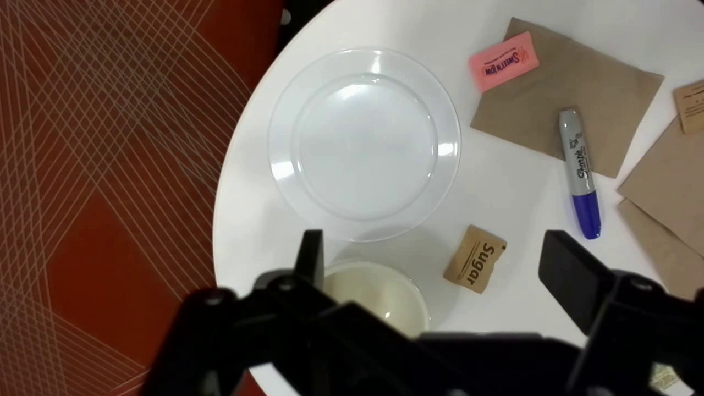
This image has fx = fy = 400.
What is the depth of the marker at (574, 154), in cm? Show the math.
Real span ≈ 13.6 cm
Opposite edges: (565, 110), (593, 238)
Span in the image = √((593 − 565)² + (238 − 110)²) = 131 px
Depth = focal length × real span / span in the image = 400 × 13.6 / 131 = 41.5 cm
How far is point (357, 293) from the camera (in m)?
0.43
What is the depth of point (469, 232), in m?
0.42
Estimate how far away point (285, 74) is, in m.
0.38
